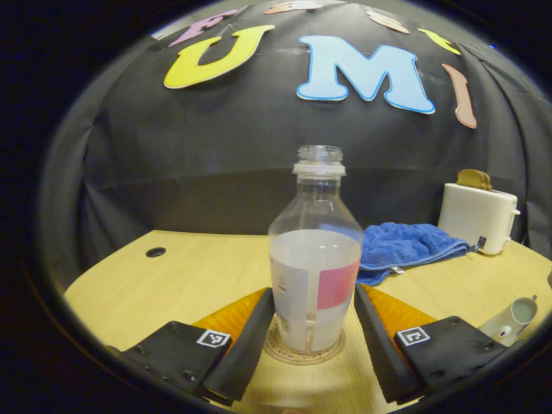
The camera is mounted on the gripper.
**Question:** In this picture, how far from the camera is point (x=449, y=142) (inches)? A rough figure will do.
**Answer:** 12 in.

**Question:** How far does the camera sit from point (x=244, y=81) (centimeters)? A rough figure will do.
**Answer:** 35 cm.

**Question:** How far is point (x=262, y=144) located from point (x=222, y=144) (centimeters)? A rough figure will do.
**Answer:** 10 cm.

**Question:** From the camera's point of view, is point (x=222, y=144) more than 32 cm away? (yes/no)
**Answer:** Yes.

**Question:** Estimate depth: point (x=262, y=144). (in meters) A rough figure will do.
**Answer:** 0.39 m.

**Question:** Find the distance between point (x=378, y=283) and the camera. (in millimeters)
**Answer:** 231 mm.

